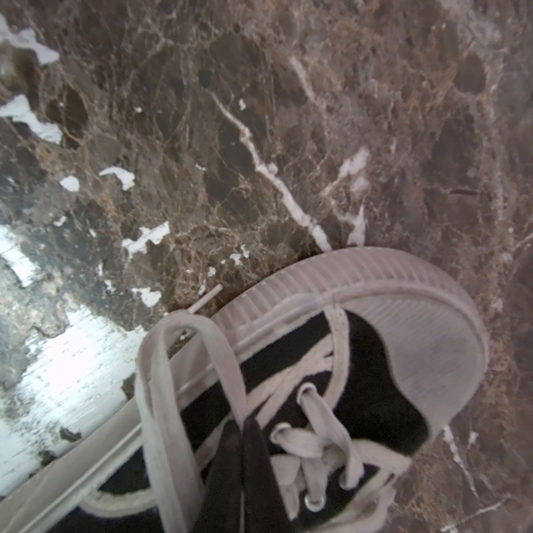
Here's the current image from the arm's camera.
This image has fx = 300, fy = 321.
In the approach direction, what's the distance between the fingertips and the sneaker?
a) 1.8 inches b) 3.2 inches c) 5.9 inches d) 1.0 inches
d
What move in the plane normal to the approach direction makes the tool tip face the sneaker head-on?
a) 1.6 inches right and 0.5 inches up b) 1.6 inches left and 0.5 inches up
a
